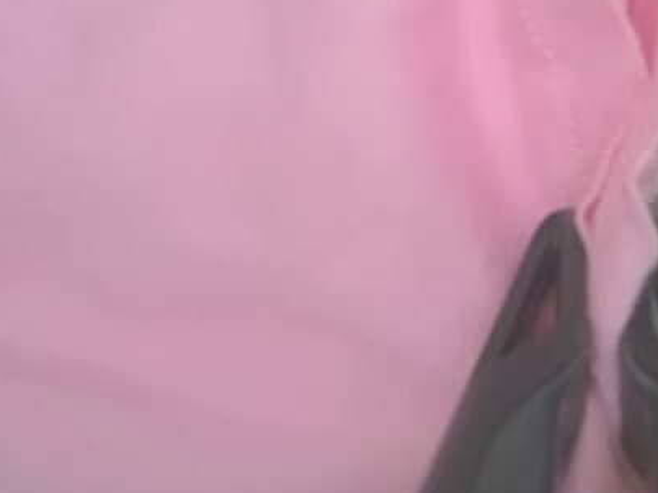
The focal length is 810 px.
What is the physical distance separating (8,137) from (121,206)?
0.069 feet

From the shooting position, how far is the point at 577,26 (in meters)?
0.096

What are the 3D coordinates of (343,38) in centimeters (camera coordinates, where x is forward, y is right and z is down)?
(11.3, 0.2, -2.8)

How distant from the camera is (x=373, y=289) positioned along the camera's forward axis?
109 millimetres

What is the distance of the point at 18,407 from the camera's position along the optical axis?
133mm

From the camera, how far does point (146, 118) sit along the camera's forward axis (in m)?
0.123

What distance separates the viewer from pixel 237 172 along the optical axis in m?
0.118

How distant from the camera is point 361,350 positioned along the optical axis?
0.359 ft

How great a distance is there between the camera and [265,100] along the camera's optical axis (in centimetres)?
11.7

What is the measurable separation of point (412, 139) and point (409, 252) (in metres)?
0.015

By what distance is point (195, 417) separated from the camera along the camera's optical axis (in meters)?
0.121

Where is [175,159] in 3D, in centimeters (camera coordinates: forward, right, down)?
(12.1, -2.0, -1.2)

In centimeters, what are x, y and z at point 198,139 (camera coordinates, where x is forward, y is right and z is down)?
(12.0, -1.7, -1.5)

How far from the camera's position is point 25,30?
131 mm

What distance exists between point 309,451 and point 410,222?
1.27 inches
